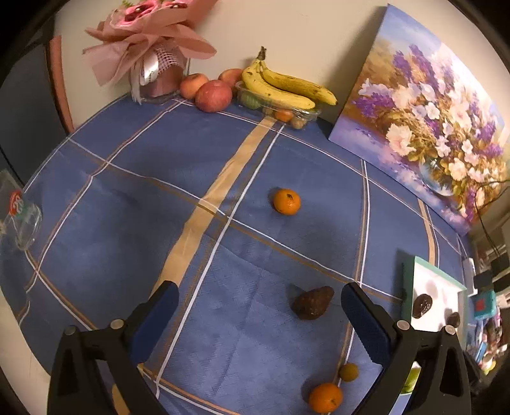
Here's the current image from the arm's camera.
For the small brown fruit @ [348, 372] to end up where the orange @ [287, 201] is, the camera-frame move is 6.7 centimetres to the left, 20.0 centimetres up and 8.8 centimetres forward.
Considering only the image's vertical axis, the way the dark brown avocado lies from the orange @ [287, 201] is down.
